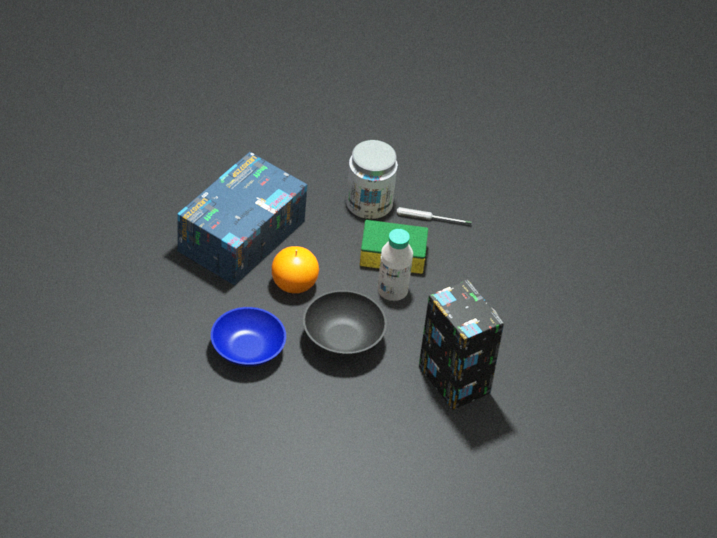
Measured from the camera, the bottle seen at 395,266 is 9.2 ft away.
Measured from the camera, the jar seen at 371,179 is 9.5 ft away.
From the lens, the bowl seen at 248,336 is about 9.1 ft away.
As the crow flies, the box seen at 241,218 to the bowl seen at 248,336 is 0.6 ft.
